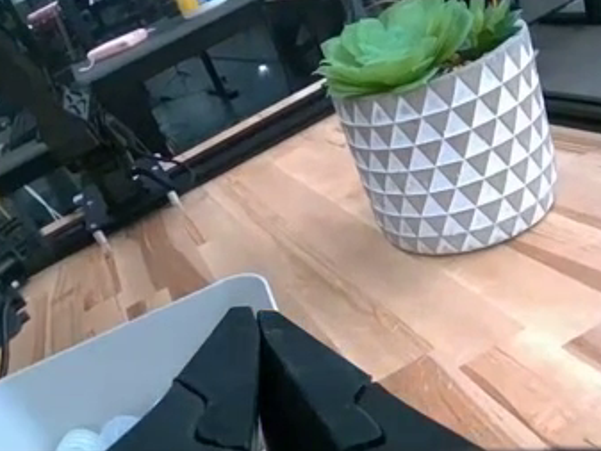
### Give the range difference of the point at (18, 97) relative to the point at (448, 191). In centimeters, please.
Roughly 19.9 centimetres farther from the camera.

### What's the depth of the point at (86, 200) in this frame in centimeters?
I'd say 79.9 centimetres.

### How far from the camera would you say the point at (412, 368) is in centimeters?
35.2 centimetres, roughly.

